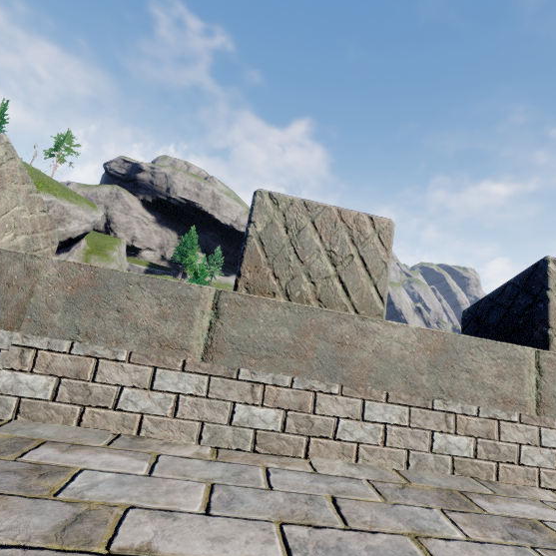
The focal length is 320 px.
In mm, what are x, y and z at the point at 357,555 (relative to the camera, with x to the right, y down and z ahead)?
(319, 1100, 1317)

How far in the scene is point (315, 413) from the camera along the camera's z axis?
2.35 meters

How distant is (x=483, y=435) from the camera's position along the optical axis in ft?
8.19

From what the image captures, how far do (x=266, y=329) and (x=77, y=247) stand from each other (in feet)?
177

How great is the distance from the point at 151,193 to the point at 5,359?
79.3m

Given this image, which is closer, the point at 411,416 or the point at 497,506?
the point at 497,506

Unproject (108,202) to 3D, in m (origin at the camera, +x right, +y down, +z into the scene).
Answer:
(-36.49, -16.48, 69.34)

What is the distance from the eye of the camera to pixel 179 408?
224 cm

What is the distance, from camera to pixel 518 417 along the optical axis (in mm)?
2556

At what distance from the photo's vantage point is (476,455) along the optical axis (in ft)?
8.09

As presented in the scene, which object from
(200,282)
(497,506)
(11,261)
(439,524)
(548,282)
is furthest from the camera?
(200,282)

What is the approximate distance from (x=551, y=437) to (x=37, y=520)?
11.1ft

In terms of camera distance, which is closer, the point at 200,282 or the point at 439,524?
the point at 439,524

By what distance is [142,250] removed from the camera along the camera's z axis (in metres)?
74.9

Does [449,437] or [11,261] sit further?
[449,437]

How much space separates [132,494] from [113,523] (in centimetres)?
17

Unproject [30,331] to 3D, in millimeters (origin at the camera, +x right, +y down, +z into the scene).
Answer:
(-1627, 349, 2180)

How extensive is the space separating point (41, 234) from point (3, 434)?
2240mm

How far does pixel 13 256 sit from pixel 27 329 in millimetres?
524

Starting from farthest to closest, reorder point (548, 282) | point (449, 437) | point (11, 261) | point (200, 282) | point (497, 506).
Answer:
point (200, 282) > point (548, 282) > point (449, 437) > point (11, 261) > point (497, 506)

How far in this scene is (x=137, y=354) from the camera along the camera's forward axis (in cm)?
225

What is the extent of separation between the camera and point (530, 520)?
195cm

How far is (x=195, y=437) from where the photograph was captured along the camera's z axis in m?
2.23
